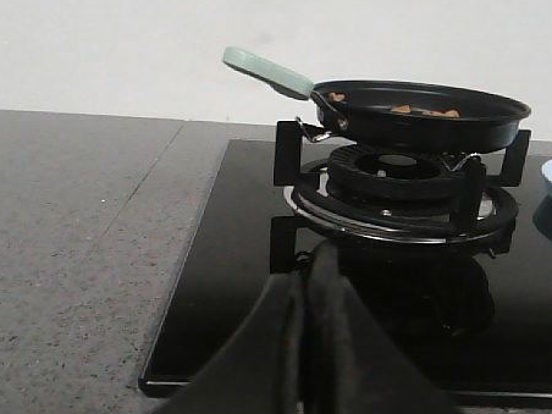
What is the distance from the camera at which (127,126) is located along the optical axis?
69.0 cm

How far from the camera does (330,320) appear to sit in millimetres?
101

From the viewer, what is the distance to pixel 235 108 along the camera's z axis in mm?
730

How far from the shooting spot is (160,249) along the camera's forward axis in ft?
1.268

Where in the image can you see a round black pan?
(421, 114)

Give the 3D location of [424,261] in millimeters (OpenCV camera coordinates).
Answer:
(94, 35, 375)

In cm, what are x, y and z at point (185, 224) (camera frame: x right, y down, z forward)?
(-6.4, 1.2, 42.9)

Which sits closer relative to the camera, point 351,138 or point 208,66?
point 351,138

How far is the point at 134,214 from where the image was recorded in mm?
442

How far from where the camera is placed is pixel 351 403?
75mm

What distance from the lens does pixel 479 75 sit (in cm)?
71.3

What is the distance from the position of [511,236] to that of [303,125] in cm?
16.9

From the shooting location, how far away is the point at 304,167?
1.562 ft

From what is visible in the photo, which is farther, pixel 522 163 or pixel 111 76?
pixel 111 76

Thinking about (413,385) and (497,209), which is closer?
(413,385)

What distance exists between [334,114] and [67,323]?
20.9cm

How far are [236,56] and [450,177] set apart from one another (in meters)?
0.174

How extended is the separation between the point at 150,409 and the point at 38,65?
0.573m
